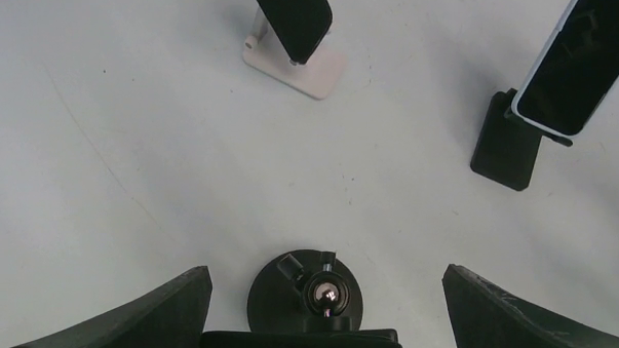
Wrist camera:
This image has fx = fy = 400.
Q1. Suppose a robot must pull the white-edged phone, not push it, so it ends up further off-centre in the image. Which side of the white-edged phone should the gripper hold, right or left?
A1. Right

Q2. If someone said the camera shows the white-edged phone on the gripper's right, would you disagree or agree?
A2. Agree

